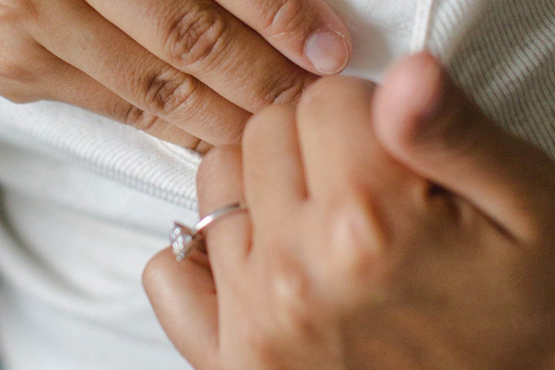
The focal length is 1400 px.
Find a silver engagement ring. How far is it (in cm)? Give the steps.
Pixel: (199, 230)
Endpoints: (172, 246), (243, 203)
Size in the image = sqrt((243 - 172)^2 + (246 - 203)^2) = 83 px
True size: about 2.0 cm
Depth = focal length * true size / size in the image = 1400 * 2.0 / 83 = 33.7 cm
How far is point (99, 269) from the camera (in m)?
0.449
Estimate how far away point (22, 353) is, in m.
0.489
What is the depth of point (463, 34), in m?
0.335
